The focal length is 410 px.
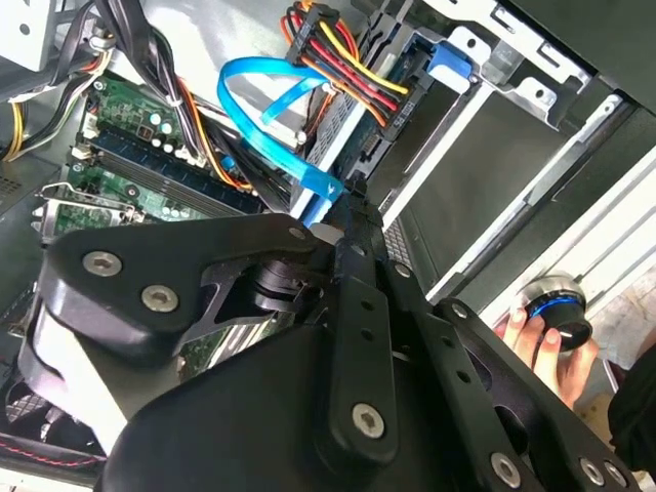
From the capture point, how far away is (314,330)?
0.282 feet

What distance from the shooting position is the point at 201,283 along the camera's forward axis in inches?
3.30

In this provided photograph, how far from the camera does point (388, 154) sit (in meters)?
0.180

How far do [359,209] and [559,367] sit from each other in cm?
40.6

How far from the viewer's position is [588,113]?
15.4 centimetres

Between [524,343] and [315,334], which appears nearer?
[315,334]

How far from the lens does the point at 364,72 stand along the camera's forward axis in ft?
0.516

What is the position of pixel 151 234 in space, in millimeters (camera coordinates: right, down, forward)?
(-36, -2, 83)

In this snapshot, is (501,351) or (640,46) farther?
(640,46)

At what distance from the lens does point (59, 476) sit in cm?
27.9

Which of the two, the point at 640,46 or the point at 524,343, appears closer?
the point at 640,46

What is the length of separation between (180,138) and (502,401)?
0.284 meters

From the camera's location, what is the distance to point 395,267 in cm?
12.4

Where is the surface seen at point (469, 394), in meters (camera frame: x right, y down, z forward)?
(0.028, 0.029, 0.079)

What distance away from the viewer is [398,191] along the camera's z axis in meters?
0.189

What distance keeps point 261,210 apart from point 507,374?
0.843 feet

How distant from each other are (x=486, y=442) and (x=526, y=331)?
37.9 cm

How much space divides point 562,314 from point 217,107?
36.3 centimetres

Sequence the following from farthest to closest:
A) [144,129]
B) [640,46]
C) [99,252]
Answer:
1. [144,129]
2. [640,46]
3. [99,252]

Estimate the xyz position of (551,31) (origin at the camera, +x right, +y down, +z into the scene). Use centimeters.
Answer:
(7.5, -7.1, 13.4)

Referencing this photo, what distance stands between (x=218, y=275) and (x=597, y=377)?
2.165 meters

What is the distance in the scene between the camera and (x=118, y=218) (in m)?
0.340

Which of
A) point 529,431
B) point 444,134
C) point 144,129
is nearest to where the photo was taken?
point 529,431
